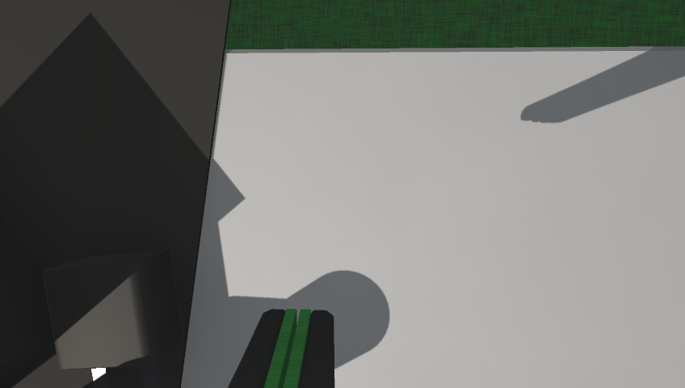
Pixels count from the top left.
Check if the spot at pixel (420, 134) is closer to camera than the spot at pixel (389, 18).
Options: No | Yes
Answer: Yes
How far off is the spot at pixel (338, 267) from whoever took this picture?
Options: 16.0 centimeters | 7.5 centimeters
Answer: 16.0 centimeters
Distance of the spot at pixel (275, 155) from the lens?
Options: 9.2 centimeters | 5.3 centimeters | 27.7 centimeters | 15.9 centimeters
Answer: 15.9 centimeters
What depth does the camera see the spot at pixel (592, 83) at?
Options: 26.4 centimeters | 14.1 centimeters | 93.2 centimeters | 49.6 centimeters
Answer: 14.1 centimeters
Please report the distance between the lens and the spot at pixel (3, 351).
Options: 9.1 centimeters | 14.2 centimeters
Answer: 14.2 centimeters
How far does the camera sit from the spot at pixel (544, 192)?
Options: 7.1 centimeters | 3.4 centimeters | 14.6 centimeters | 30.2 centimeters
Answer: 14.6 centimeters
